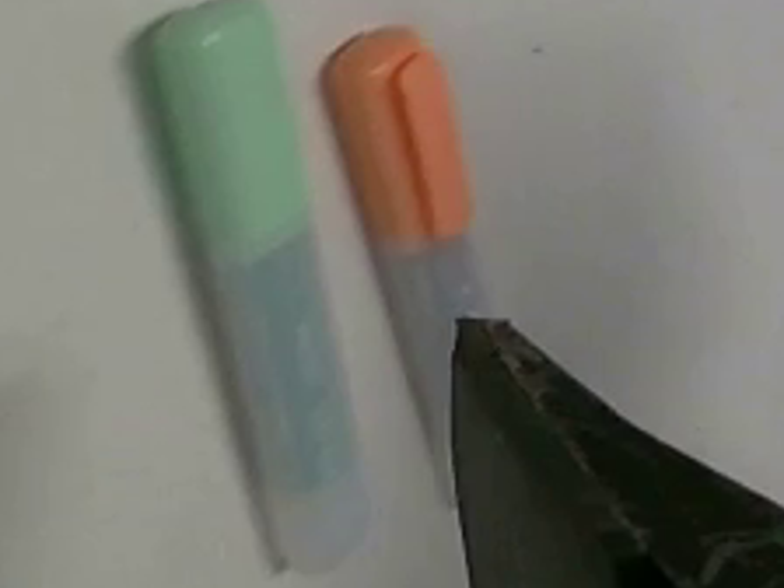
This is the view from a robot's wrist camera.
Q: How long would a straight line from the orange marker seen at (386,82) to the green marker seen at (215,57) be?
A: That's roughly 5.4 cm.
Q: How wide do my fingers need to spread to hold the green marker seen at (215,57)?
A: roughly 2.0 cm
Q: how far away is the green marker seen at (215,57) from the camera in this shot
A: Maybe 23.9 cm.
